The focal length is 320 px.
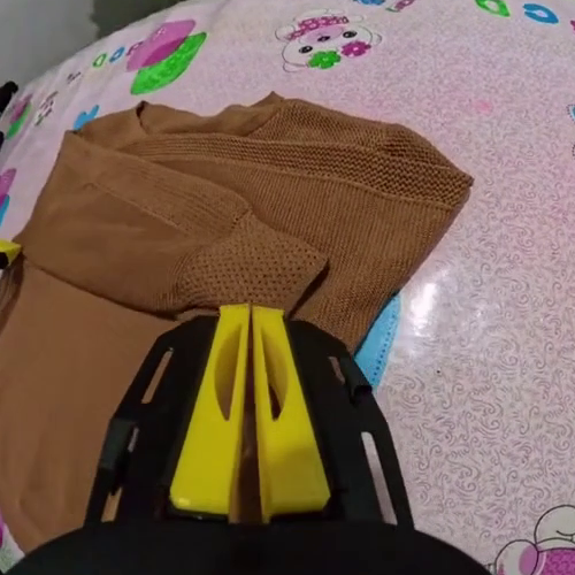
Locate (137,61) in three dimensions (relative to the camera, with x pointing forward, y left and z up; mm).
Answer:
(506, 278, 450)

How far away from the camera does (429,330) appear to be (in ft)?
0.725

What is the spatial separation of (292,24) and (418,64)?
20.9 cm

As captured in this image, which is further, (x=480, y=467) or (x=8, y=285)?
(x=8, y=285)

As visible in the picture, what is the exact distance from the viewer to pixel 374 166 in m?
0.254

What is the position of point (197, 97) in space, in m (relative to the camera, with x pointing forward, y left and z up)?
(0.392, 0.116, 0.263)

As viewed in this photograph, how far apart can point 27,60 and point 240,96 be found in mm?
2510

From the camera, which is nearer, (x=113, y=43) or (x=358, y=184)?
(x=358, y=184)

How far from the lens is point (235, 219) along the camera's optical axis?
27.9 centimetres

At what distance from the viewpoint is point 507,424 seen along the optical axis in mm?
182

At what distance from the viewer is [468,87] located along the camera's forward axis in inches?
10.51

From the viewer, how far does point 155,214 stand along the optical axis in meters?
0.318

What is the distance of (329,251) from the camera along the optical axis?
0.811 feet

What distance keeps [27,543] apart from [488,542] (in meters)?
0.562

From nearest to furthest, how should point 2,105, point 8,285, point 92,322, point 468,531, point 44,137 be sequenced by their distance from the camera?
point 468,531 → point 92,322 → point 8,285 → point 44,137 → point 2,105

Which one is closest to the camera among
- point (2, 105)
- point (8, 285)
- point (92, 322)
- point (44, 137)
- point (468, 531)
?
point (468, 531)

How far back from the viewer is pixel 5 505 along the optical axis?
1.000 feet

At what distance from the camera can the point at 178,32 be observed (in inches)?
19.03

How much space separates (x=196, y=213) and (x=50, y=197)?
32.6 centimetres

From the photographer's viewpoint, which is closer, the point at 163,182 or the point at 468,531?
the point at 468,531

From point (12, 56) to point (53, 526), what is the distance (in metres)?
2.747

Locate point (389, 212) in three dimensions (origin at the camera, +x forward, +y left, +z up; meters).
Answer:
(0.245, -0.080, 0.058)

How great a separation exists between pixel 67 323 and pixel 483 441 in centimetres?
44.1
